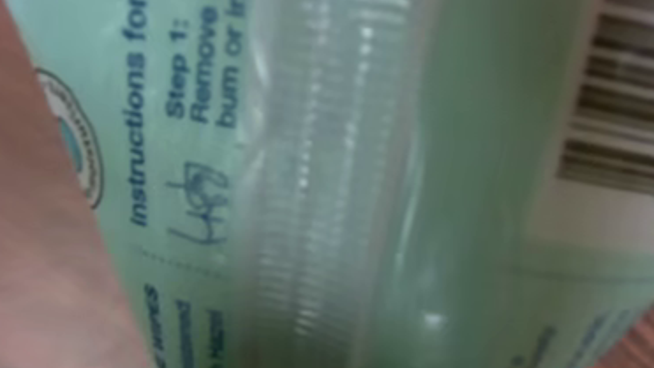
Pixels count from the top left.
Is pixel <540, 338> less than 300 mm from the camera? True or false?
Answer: true
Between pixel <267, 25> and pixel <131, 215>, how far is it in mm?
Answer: ~48 mm
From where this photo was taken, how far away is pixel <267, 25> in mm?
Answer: ~111 mm
